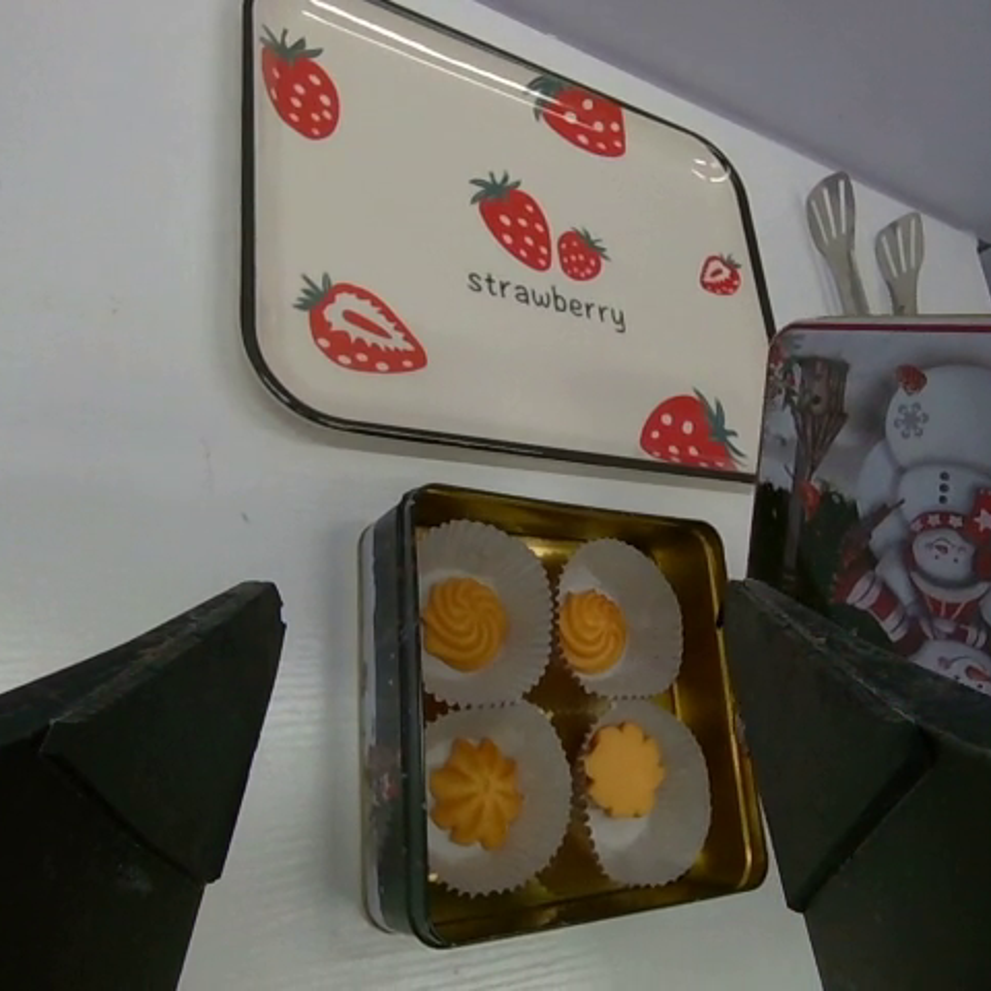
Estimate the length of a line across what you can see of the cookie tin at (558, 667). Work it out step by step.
Real size ≈ 17.0 cm
Edge pixels: (554, 505), (566, 924)
Size in the image = √((566 - 554)² + (924 - 505)²) = 419 px
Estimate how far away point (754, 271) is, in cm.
56.9
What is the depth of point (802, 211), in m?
0.650
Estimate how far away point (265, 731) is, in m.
0.314
